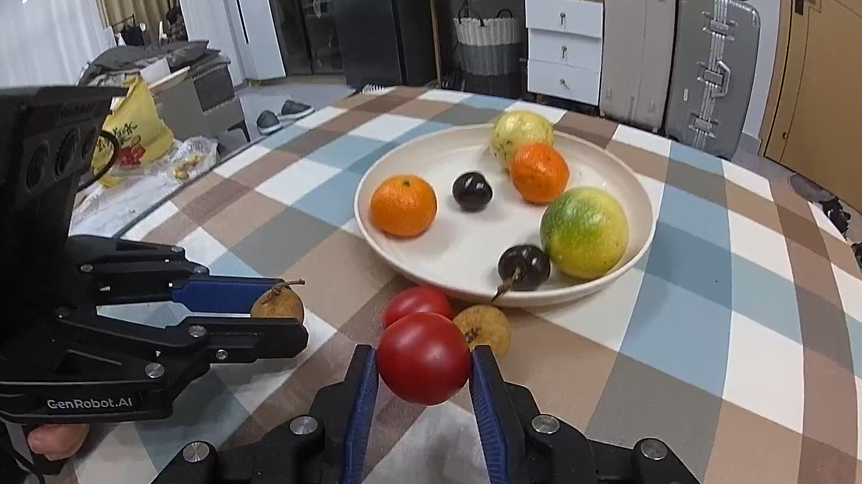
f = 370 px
In the horizontal range covered by the yellow-green fruit at column 584, row 228 and the orange at column 403, row 206, is the orange at column 403, row 206 at the right or left end?
A. left
B. right
Answer:
A
With x growing to the right, is centre_x minus the yellow-green fruit at column 584, row 228's x greater than zero?
A. no
B. yes
Answer:
A
